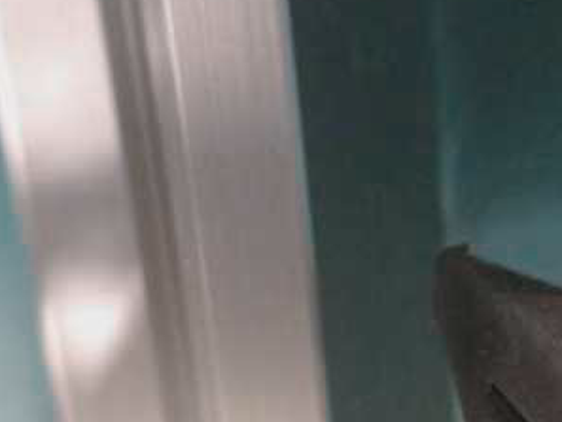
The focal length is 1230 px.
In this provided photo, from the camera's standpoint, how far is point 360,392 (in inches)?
7.29

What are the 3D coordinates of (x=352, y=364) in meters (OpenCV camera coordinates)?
(0.011, 0.023, 0.183)

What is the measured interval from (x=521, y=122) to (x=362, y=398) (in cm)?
4.7

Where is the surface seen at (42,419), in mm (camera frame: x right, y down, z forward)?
(-37, 33, 190)

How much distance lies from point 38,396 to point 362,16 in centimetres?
7.6

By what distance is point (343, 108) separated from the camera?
0.562 feet

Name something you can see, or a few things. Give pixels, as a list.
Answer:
- rail (156, 224)

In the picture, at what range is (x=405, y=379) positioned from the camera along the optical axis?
0.18m

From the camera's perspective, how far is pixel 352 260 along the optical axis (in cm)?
17.8

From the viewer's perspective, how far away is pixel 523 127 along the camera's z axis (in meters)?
0.17

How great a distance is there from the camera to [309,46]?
0.17 m

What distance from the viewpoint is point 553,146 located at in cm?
17.3

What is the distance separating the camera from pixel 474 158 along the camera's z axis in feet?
0.57
